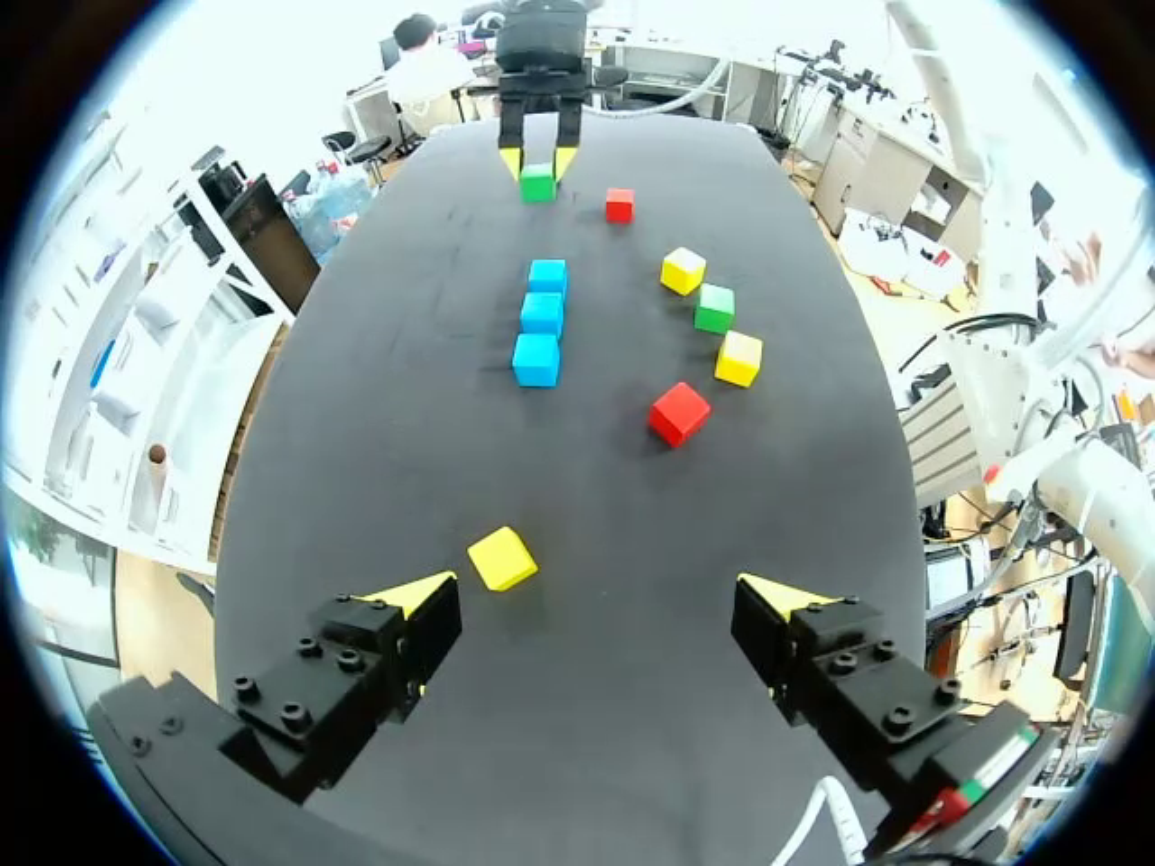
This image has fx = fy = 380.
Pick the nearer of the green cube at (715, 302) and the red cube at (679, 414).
the red cube
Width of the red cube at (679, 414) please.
about 39 mm
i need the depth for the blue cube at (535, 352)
about 280 mm
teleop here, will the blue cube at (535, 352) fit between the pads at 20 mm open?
no
